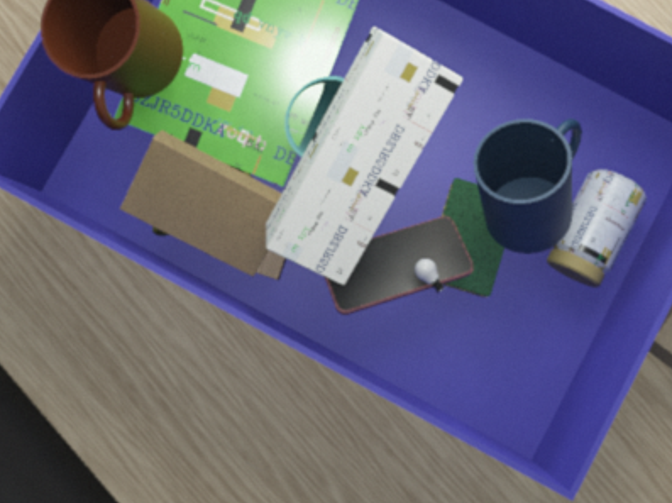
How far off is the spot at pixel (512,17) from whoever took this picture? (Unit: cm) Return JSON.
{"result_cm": 86.5}
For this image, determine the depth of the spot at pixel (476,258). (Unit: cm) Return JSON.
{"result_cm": 86.2}
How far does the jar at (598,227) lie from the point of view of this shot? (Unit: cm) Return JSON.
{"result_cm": 83.0}
